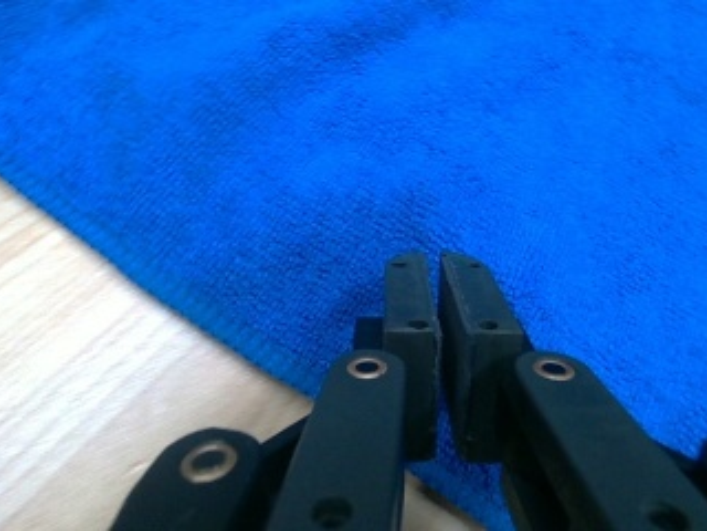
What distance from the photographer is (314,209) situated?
0.428 ft

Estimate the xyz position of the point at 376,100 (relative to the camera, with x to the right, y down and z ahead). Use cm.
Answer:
(0.8, -5.4, 15.7)

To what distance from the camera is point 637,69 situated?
177 millimetres

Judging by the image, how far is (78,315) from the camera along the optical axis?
13.1 centimetres

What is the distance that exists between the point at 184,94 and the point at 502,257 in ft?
0.344

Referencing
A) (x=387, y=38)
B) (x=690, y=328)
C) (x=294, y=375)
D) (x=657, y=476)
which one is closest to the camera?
(x=657, y=476)

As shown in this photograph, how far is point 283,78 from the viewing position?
153mm

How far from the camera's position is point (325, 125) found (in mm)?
147

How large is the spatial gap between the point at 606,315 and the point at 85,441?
14.1cm

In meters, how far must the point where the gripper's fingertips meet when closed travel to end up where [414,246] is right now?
0.025

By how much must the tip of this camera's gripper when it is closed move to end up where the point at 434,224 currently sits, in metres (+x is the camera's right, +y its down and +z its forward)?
(0.006, -0.019, 0.025)

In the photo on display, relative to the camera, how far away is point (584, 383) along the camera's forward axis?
64 mm

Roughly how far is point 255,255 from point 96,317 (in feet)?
0.155

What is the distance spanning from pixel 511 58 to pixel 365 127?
65 mm

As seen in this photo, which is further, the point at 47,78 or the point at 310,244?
the point at 47,78

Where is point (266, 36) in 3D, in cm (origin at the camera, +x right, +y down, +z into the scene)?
(-2.8, -7.3, 15.5)

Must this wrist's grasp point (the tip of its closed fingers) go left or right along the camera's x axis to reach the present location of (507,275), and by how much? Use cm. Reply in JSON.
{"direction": "right", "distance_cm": 2.7}

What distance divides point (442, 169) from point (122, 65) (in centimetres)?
10.3

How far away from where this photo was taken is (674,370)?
0.125 m

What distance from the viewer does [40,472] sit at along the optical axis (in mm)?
115

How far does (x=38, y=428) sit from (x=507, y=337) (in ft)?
0.370

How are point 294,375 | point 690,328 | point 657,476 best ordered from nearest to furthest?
1. point 657,476
2. point 294,375
3. point 690,328

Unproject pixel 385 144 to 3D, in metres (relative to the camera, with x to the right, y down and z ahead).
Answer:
(0.010, -0.037, 0.148)

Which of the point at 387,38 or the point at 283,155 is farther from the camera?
the point at 387,38

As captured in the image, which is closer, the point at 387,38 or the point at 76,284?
the point at 76,284

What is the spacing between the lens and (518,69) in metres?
0.170

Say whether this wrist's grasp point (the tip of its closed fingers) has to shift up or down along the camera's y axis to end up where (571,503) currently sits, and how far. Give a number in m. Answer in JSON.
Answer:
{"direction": "down", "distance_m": 0.020}
